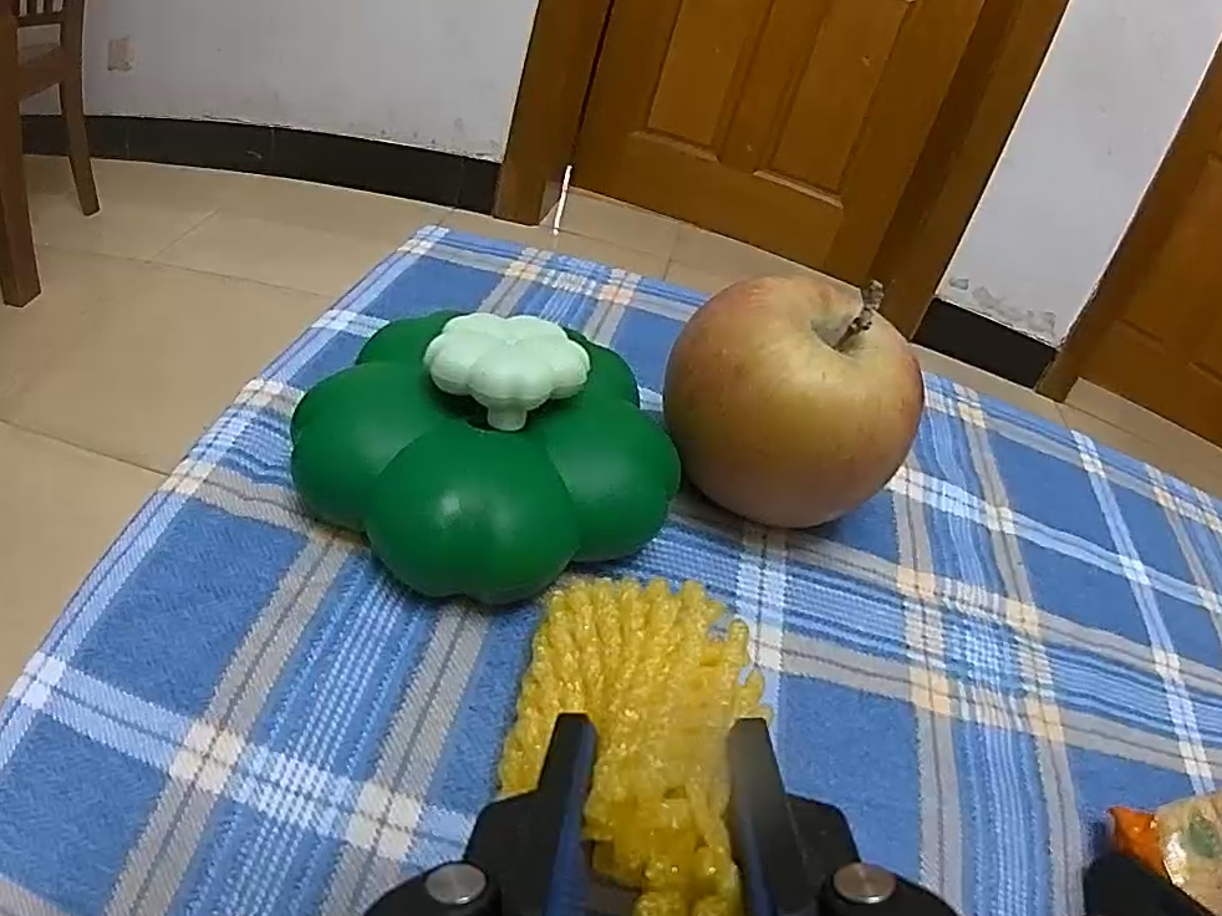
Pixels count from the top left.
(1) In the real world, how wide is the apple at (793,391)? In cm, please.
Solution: My estimate is 6.7 cm.
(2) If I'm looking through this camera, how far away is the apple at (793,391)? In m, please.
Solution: Depth: 0.176 m.
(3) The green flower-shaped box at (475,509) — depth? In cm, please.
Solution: I'd say 15.5 cm.
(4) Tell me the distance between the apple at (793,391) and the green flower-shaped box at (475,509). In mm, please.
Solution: Close to 78 mm.
